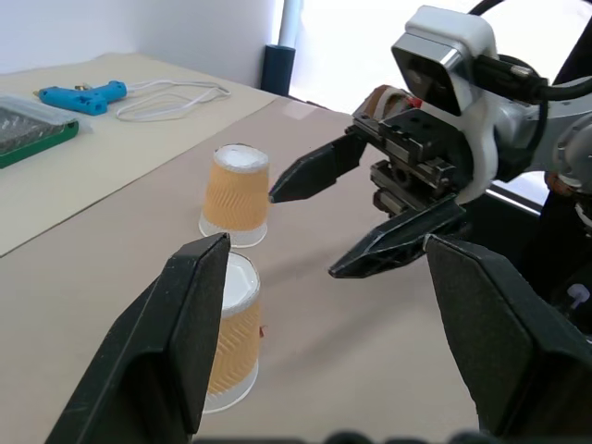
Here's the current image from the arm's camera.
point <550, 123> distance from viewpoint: 230mm
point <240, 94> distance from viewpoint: 810mm
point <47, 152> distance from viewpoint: 463mm
